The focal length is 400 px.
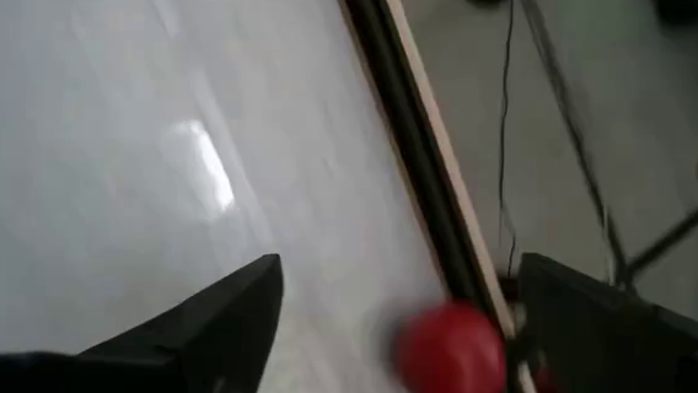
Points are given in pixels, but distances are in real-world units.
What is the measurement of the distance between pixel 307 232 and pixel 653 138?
86.93 inches

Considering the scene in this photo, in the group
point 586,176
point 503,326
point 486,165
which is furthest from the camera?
point 586,176

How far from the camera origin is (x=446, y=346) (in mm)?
238

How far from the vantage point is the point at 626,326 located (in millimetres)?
67

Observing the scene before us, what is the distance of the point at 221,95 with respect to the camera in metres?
0.250

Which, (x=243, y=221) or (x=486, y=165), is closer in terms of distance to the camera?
(x=243, y=221)

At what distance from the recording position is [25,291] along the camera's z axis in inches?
7.89

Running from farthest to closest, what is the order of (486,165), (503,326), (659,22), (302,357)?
(659,22)
(486,165)
(503,326)
(302,357)

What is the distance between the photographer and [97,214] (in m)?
0.217

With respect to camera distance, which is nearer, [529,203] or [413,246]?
[413,246]

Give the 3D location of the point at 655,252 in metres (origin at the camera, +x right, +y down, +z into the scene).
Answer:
(1.399, 0.255, 1.750)

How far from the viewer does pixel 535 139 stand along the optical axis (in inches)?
60.70

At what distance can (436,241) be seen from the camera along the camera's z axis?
0.295m

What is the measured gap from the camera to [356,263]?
0.269 metres

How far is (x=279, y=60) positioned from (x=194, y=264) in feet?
0.461

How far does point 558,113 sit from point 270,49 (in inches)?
65.03

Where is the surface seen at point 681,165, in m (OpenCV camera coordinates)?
(1.667, -0.158, 1.926)

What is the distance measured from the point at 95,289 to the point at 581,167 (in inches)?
71.24

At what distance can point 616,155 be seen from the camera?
1735 mm

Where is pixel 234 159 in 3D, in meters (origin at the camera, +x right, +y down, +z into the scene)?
(-0.070, -0.023, 0.247)

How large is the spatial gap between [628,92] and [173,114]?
218.0 centimetres

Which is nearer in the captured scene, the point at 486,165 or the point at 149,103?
the point at 149,103

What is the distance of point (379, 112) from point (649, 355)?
0.804 ft
